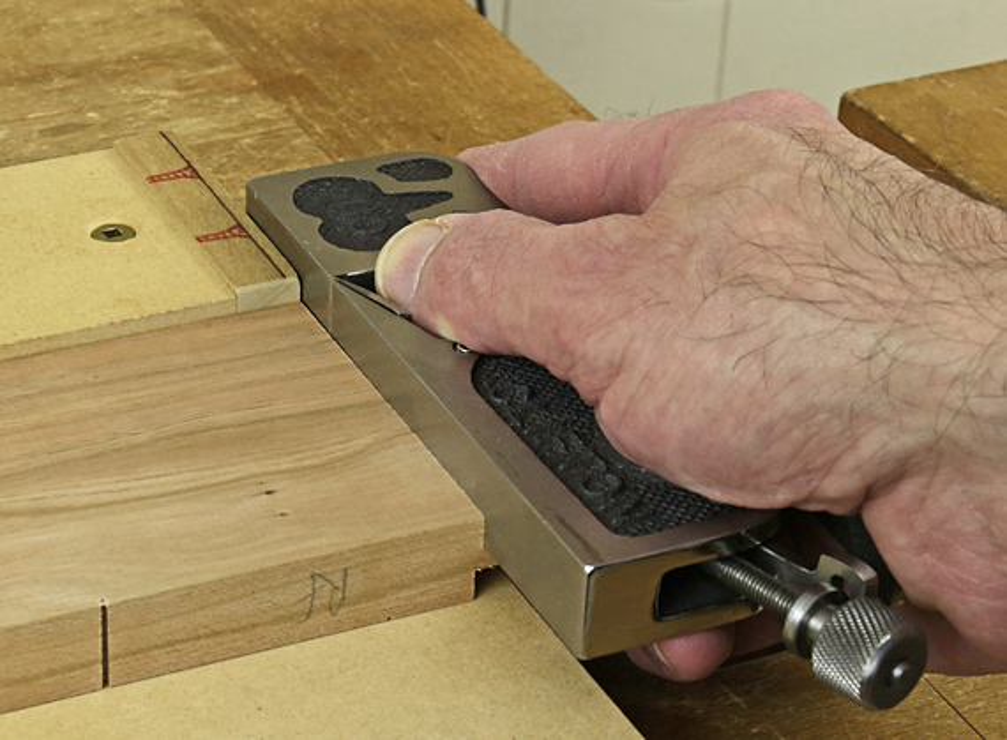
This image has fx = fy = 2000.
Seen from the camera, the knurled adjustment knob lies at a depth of 13.9 inches.
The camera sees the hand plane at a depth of 15.3 inches.
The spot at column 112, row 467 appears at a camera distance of 15.6 inches.
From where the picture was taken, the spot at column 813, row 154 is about 15.9 inches away.
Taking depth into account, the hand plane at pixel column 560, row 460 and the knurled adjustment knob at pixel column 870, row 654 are 2.8 inches apart.
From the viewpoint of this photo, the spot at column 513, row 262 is 16.0 inches away.
